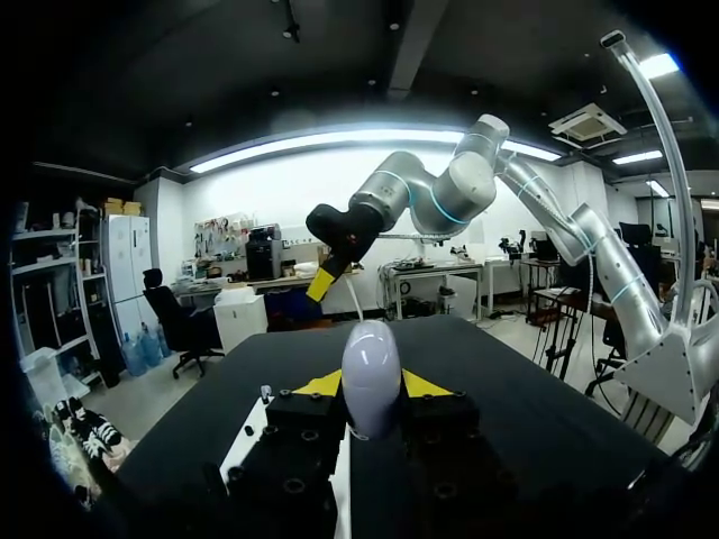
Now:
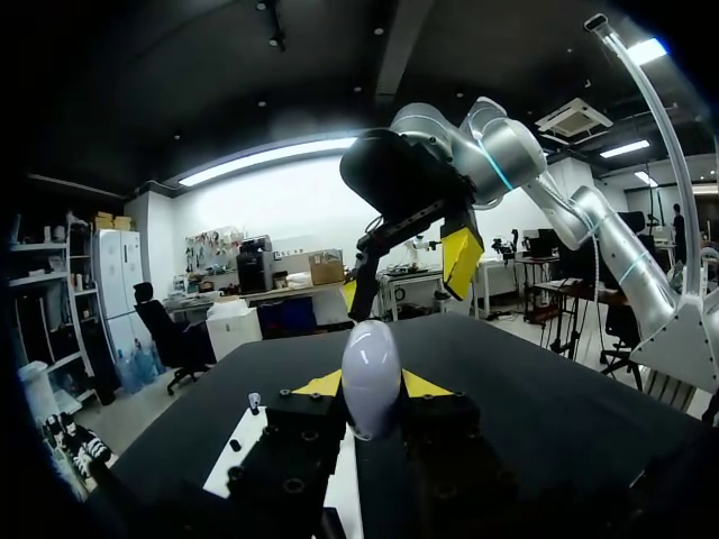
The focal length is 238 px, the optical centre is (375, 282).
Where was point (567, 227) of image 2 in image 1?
[564, 245]
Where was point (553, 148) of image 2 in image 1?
[566, 151]
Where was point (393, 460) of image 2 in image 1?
[380, 449]
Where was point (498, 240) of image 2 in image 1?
[505, 240]
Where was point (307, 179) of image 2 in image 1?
[318, 169]
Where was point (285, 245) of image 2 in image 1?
[295, 234]
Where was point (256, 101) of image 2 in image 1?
[270, 91]
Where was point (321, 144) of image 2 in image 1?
[335, 135]
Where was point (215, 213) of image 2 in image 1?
[226, 200]
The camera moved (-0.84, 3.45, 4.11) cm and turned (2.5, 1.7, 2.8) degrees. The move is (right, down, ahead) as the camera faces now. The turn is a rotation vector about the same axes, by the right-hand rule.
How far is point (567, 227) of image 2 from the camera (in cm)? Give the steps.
Same point in image 1: (564, 245)
Lens distortion: too large to triangulate
Depth ≈ 44.2 cm
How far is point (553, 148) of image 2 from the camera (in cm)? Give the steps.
Same point in image 1: (566, 151)
Lens distortion: too large to triangulate
Depth ≈ 280.2 cm
